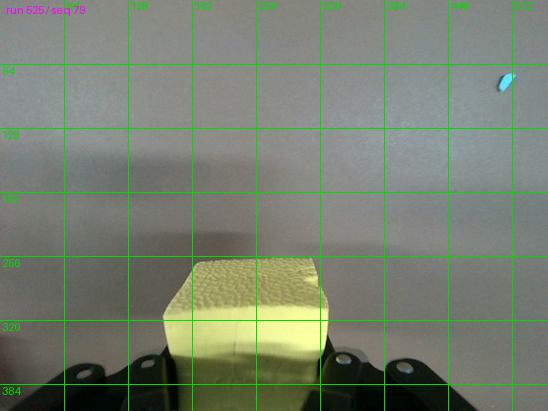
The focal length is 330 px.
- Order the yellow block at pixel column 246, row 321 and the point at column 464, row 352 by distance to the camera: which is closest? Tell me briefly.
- The yellow block at pixel column 246, row 321, it seems.
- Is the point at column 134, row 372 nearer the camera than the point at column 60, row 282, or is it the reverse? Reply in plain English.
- The point at column 134, row 372, by the look of it.
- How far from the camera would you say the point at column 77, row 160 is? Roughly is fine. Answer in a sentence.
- Its depth is about 25 cm.
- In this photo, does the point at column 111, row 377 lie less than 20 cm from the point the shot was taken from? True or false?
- True
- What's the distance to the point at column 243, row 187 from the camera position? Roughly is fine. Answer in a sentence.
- That's 25 cm.
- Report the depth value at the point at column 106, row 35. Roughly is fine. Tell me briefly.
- Looks like 24 cm.
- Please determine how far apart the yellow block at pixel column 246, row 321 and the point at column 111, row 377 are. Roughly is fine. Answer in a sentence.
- I'd say 5 cm.
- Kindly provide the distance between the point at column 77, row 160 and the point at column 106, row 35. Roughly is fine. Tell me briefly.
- About 9 cm.
